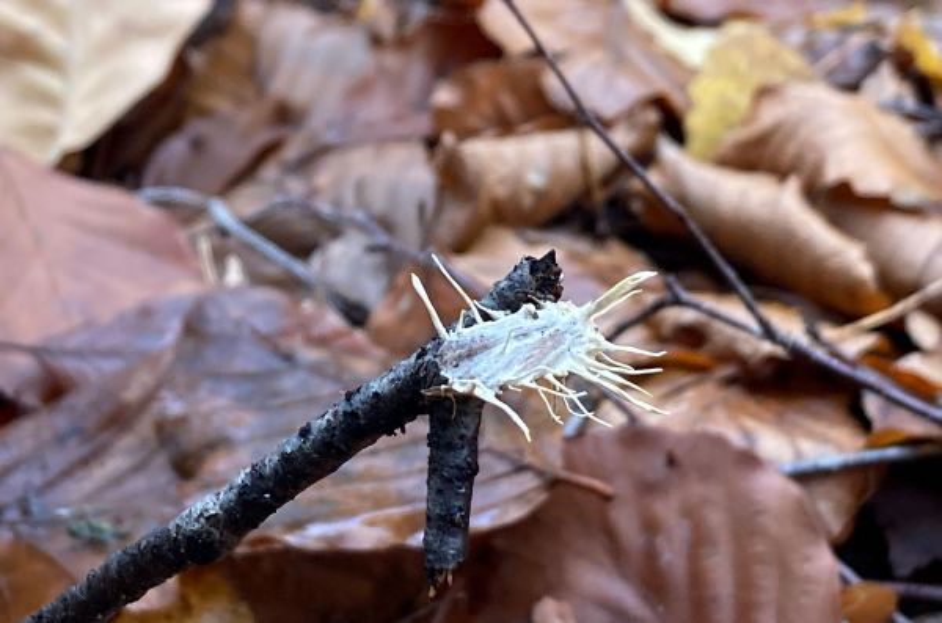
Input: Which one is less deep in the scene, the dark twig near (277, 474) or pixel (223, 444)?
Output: the dark twig near (277, 474)
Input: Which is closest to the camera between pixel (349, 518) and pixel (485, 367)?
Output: pixel (485, 367)
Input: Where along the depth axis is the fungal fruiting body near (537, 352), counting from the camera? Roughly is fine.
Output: about 0.21 m
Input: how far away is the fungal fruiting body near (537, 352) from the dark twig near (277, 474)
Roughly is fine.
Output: about 0.04 m
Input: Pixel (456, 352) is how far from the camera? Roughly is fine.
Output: about 0.20 m
